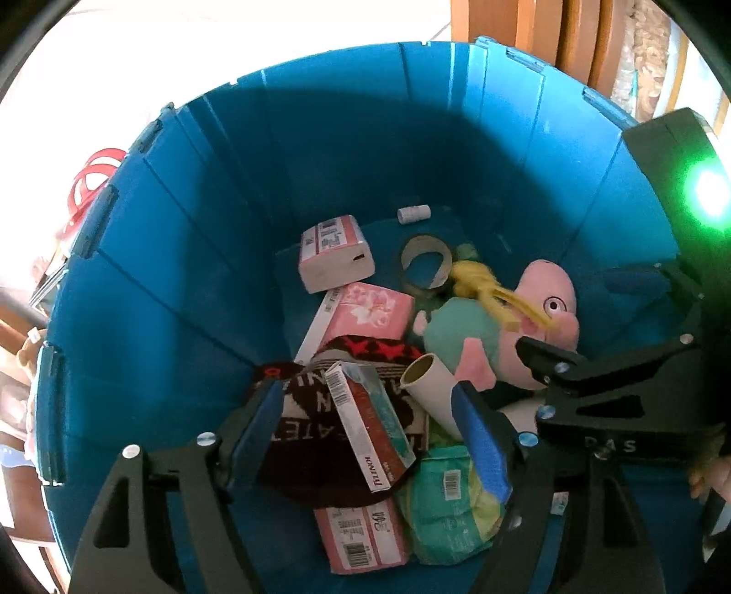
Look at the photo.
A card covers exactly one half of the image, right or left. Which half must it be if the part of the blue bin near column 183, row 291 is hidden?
left
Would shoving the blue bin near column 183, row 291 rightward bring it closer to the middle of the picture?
yes
